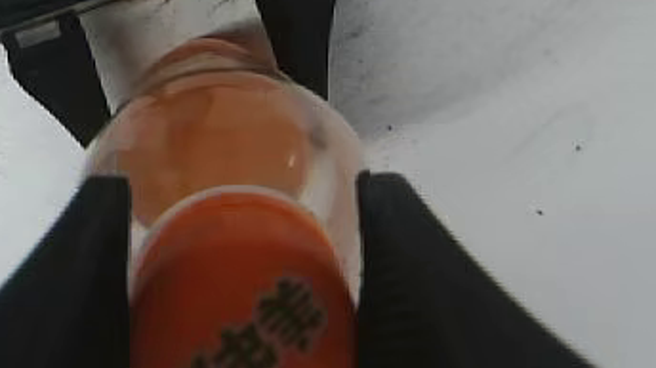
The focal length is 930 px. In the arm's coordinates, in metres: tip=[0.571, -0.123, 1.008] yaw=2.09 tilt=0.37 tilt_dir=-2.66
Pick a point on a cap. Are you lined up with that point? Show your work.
Cap: pixel (246, 346)
Spot straight below the gripper: (247, 255)
Gap right in the picture ≈ -0.001 m
Gap up in the picture ≈ -0.005 m
Picture right, in the arm's axes = (cos(yaw), sin(yaw)) = (cos(2.09), sin(2.09)) = (-0.496, 0.868)
Picture up, in the arm's axes = (-sin(yaw), cos(yaw)) = (-0.868, -0.496)
Move = gap right * picture right + gap up * picture up = -0.001 * (-0.496, 0.868) + (-0.005) * (-0.868, -0.496) = (0.005, 0.002) m
Goal = tip + move = (0.571, -0.123) + (0.005, 0.002) = (0.576, -0.121) m
Length of the move = sqrt(0.005^2 + 0.002^2) = 0.005 m
Lined up (within 0.02 m)? 0.005 < 0.02, so yes
